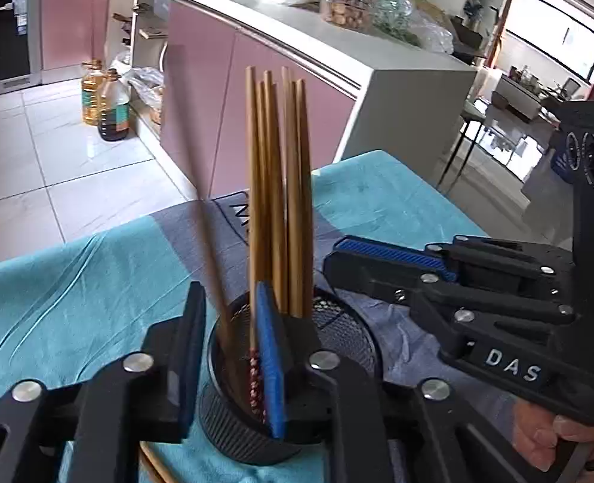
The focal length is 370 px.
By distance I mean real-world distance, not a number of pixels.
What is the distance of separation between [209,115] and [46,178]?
0.795 metres

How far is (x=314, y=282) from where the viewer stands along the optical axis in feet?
1.080

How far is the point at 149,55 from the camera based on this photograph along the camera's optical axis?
4.436 ft

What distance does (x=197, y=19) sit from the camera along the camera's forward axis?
0.921 meters

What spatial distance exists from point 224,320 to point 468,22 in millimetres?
6531

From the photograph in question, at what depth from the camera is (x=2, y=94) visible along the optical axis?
151.3cm

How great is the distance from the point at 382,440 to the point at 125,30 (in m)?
1.868

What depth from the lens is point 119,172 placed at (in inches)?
54.83

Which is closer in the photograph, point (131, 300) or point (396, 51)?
point (131, 300)

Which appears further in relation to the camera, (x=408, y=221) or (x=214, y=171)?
(x=214, y=171)

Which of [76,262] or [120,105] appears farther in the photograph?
[120,105]

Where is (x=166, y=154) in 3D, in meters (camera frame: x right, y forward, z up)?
(-0.528, 1.400, 0.353)

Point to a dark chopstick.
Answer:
(211, 254)

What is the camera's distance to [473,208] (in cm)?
244.2

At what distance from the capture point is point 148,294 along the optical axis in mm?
270

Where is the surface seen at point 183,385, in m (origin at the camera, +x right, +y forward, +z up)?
(-0.023, 0.073, -0.032)

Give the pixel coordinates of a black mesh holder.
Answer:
(243, 433)

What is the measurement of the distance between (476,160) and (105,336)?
138.00 inches

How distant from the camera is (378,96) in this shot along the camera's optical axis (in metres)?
0.656
